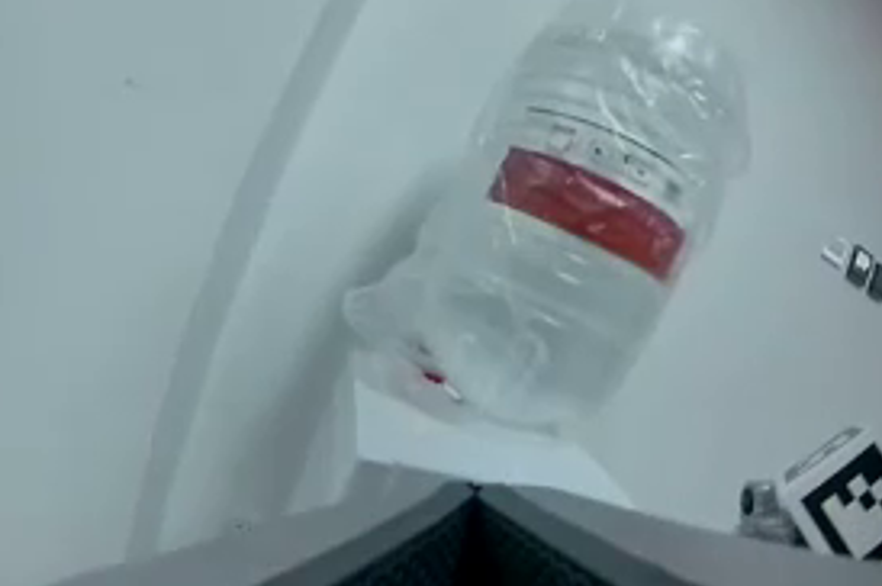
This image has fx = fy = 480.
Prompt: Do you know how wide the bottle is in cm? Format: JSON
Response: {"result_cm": 26.0}

